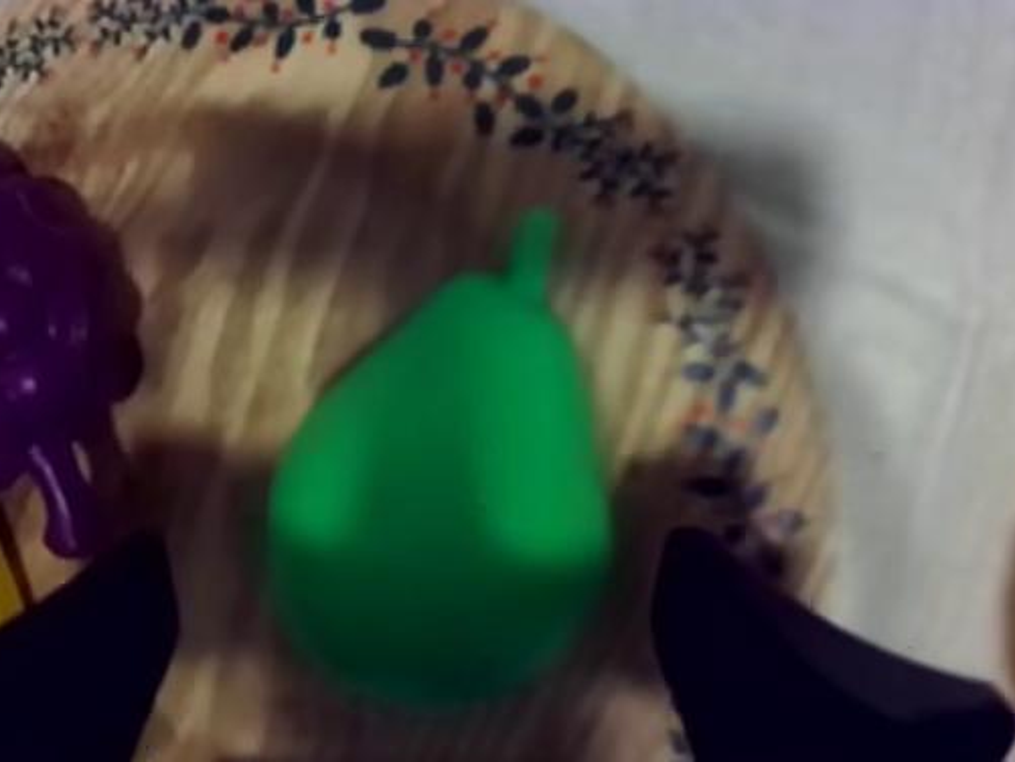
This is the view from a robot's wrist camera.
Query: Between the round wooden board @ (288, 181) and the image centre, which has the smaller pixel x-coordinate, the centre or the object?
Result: the object
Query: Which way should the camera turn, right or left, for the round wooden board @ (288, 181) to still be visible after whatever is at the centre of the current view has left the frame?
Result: left
